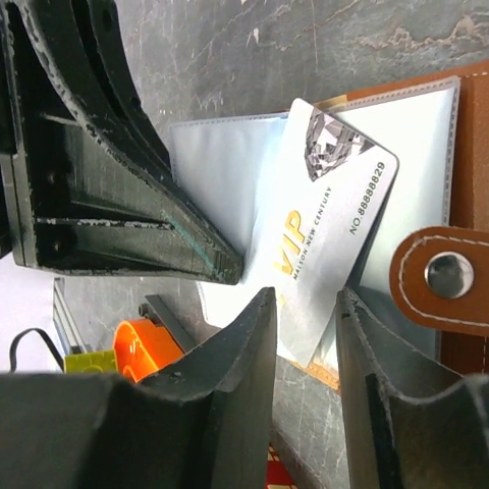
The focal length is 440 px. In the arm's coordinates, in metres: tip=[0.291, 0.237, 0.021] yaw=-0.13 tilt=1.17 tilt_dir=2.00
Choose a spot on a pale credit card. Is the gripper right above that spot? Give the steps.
Pale credit card: pixel (329, 180)
Going straight down, the gripper lands at: (320, 294)
Error right in the picture ≈ 0.007 m
Error up in the picture ≈ 0.038 m
Picture right, in the arm's axes = (cos(yaw), sin(yaw)) = (cos(-0.13), sin(-0.13)) = (0.992, -0.130)
Picture up, in the arm's axes = (-sin(yaw), cos(yaw)) = (0.130, 0.992)
Move = error right × picture right + error up × picture up = 0.007 × (0.992, -0.130) + 0.038 × (0.130, 0.992) = (0.012, 0.037) m
Goal = tip + move = (0.291, 0.237) + (0.012, 0.037) = (0.303, 0.274) m
Distance to move = √(0.012² + 0.037²) = 0.039 m
Lined up (within 0.02 m)? 0.039 ≥ 0.02, so no
